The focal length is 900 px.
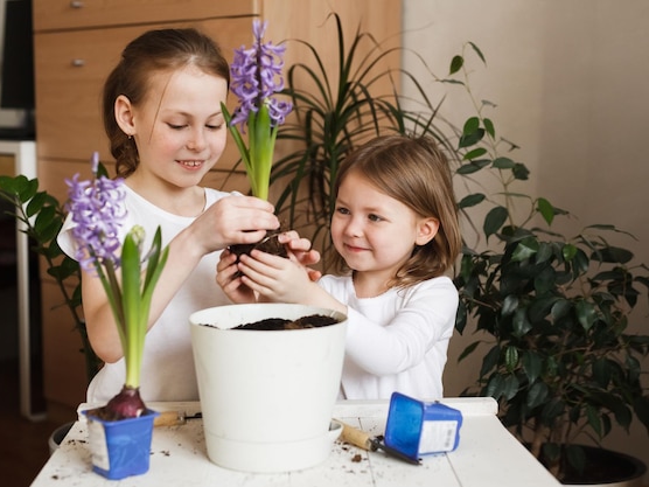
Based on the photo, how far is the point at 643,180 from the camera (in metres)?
2.28

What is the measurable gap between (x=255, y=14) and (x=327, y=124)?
338 millimetres

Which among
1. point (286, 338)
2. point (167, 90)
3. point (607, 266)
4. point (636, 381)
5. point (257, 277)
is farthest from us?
point (607, 266)

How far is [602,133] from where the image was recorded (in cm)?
234

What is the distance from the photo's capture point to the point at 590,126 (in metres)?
2.36

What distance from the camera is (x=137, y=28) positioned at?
2.58 metres

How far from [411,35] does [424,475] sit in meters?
1.99

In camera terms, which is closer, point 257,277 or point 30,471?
point 257,277

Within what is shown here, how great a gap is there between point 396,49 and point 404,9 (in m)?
0.28

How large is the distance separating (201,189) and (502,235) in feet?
2.62

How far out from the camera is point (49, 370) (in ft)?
10.3

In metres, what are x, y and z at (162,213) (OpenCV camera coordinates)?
(-0.25, -0.05, 1.40)

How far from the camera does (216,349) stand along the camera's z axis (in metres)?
0.87

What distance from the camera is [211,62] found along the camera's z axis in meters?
1.36

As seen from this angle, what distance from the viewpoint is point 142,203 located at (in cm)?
139

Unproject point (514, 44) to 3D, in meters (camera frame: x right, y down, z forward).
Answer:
(0.52, -0.54, 2.46)

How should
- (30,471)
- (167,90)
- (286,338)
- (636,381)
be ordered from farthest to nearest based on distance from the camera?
(30,471) > (636,381) > (167,90) > (286,338)

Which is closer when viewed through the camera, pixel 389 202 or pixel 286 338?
pixel 286 338

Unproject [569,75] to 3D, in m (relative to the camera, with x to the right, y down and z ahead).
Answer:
(0.65, -0.44, 2.38)

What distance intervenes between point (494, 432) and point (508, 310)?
2.68ft

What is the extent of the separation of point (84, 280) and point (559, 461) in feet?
4.19

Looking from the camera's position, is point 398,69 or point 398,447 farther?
point 398,69

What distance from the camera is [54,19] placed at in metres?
2.88
